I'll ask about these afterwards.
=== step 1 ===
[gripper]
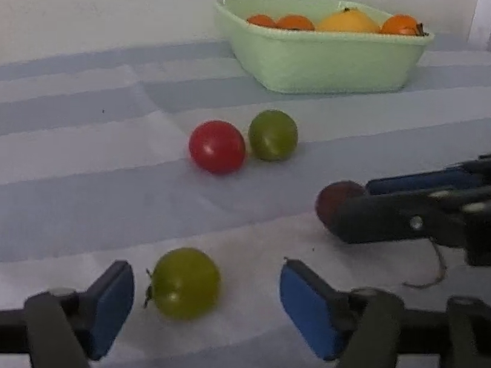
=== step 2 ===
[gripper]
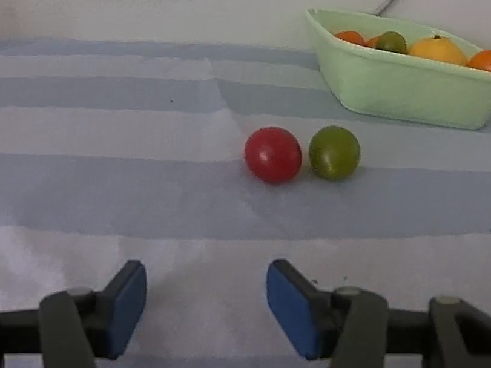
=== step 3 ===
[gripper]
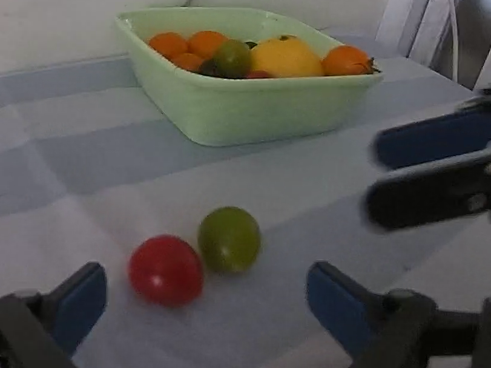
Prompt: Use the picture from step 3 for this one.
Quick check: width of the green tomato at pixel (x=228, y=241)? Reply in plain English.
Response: The width across the green tomato at pixel (x=228, y=241) works out to 1.1 inches.

